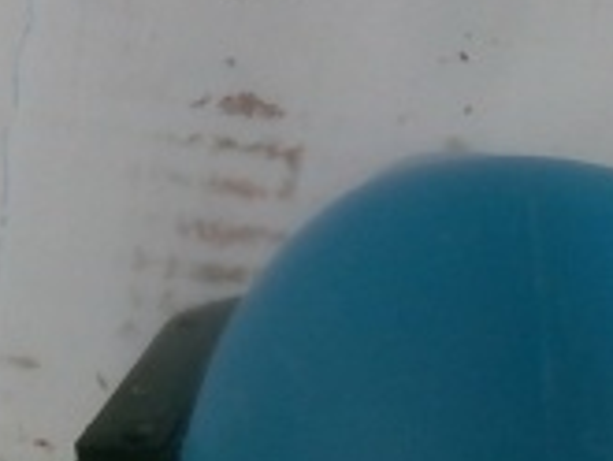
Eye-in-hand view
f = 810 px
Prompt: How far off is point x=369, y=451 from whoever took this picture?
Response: Maybe 6.7 centimetres.

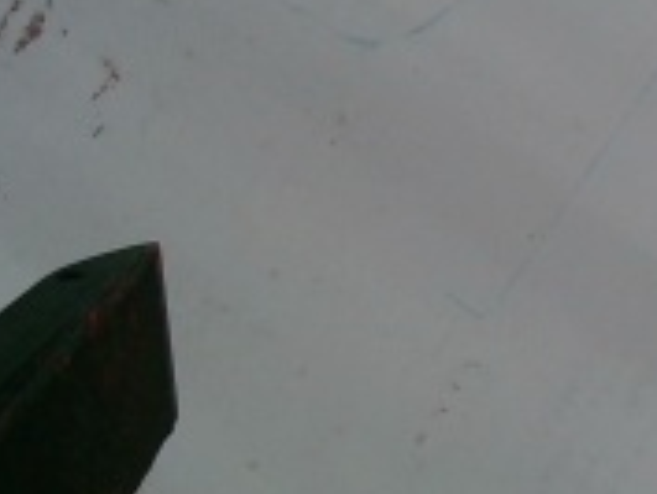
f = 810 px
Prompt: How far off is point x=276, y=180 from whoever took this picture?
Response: Maybe 27.1 centimetres.

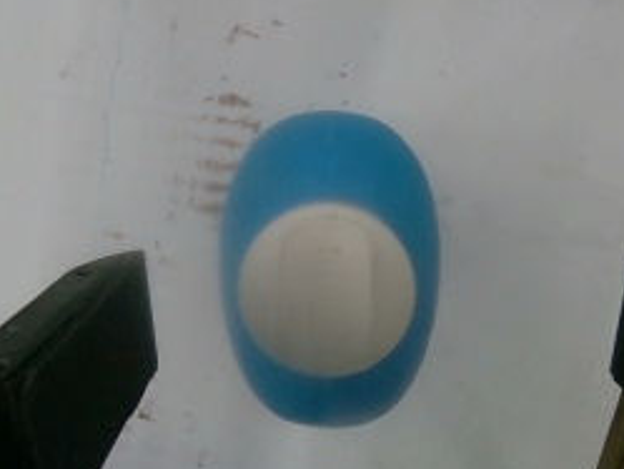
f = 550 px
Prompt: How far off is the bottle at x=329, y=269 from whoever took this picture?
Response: Maybe 9.3 centimetres.

